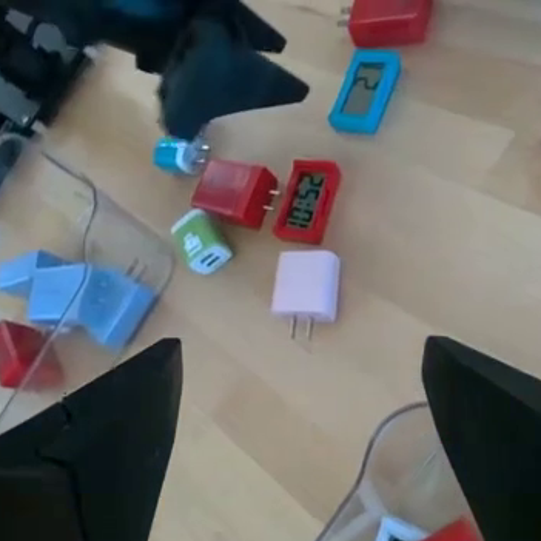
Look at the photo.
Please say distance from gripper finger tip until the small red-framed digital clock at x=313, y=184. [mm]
285

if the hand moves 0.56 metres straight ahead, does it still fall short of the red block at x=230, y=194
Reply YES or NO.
NO.

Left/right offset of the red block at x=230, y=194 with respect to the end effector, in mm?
left 36

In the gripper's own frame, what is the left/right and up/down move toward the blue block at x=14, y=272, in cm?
left 23.5, down 10.0

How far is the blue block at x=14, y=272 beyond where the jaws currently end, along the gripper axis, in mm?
326

